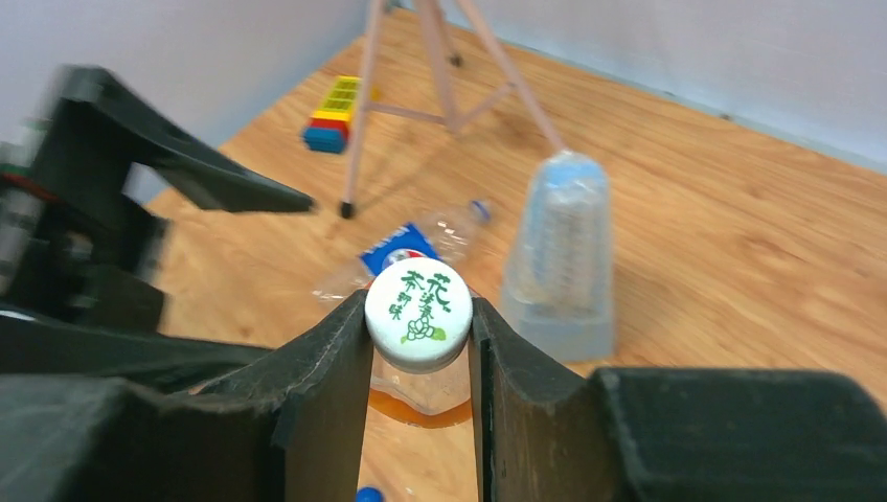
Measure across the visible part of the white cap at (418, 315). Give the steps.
Physical size: about 2.8 cm
Edges: (365, 315), (471, 315)
Apparent size = 471 - 365 = 106 px
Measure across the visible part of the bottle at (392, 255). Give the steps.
Physical size: about 21.8 cm
Edges: (322, 280), (489, 221)
Apparent size = sqrt((489 - 322)^2 + (280 - 221)^2) = 177 px
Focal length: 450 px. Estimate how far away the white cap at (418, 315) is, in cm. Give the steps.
Depth = focal length * physical size / apparent size = 450 * 2.8 / 106 = 11.9 cm
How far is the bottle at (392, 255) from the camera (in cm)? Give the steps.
Depth = focal length * physical size / apparent size = 450 * 21.8 / 177 = 55.4 cm
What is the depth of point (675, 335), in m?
0.43
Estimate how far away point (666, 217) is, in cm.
50.5
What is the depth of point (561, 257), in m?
0.33
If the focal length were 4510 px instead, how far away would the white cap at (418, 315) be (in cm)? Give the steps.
Depth = focal length * physical size / apparent size = 4510 * 2.8 / 106 = 119.1 cm
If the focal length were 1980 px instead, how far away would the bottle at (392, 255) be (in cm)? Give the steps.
Depth = focal length * physical size / apparent size = 1980 * 21.8 / 177 = 243.9 cm
